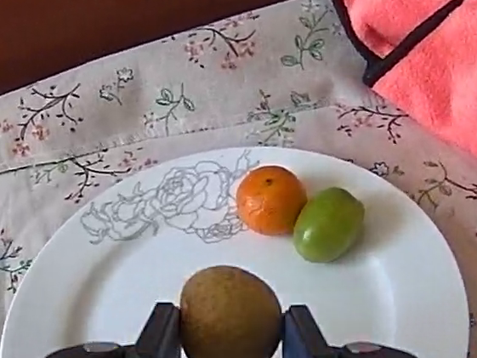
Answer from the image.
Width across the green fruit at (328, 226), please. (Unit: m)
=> 0.035 m
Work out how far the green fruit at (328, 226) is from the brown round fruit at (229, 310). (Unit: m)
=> 0.142 m
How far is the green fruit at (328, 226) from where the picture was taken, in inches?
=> 10.8 in
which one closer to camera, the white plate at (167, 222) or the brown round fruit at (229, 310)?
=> the brown round fruit
